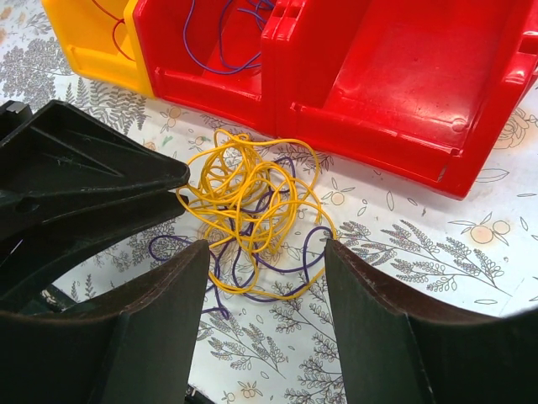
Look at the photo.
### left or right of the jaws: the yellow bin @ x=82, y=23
Left.

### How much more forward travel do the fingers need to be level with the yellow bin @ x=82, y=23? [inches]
9.5 inches.

